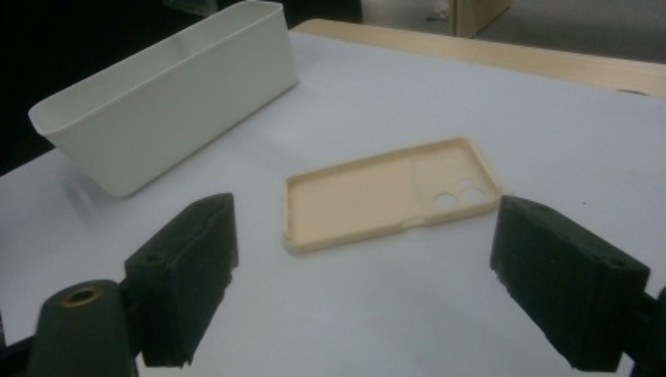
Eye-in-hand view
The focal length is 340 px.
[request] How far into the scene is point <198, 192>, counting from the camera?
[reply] approximately 33.7 cm
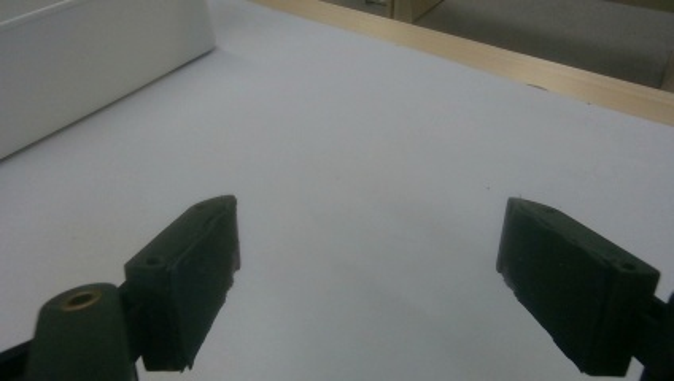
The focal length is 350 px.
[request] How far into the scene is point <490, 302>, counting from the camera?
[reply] approximately 19.9 cm
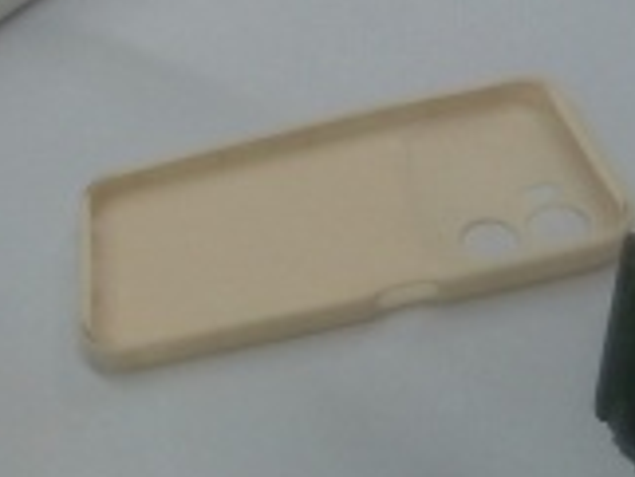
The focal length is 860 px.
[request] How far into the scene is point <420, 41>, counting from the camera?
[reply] approximately 34.7 cm
